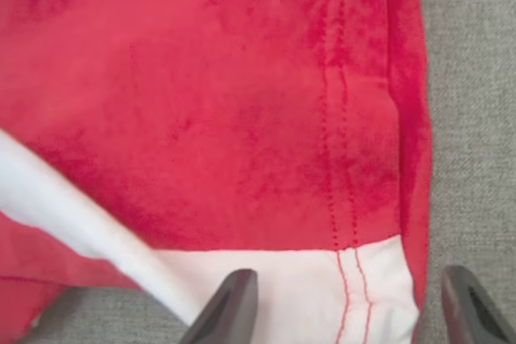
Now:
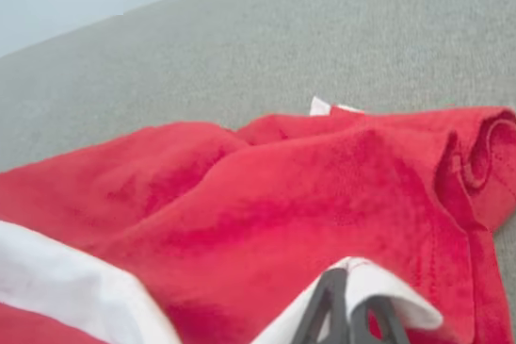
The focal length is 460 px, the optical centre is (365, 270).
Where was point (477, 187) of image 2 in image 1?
out of view
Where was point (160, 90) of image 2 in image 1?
out of view
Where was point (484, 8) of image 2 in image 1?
out of view
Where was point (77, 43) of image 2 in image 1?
out of view
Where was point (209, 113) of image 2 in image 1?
out of view
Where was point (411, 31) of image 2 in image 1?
out of view
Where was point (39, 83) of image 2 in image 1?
out of view
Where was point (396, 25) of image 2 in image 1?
out of view
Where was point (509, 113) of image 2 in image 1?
out of view
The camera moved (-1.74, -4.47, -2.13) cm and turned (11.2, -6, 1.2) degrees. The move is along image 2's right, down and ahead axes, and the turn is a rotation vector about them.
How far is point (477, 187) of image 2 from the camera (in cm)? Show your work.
Match in image 1: out of view, so can't triangulate
Depth ≈ 15.3 cm
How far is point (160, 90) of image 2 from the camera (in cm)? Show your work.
Match in image 1: out of view, so can't triangulate
Depth ≈ 29.3 cm
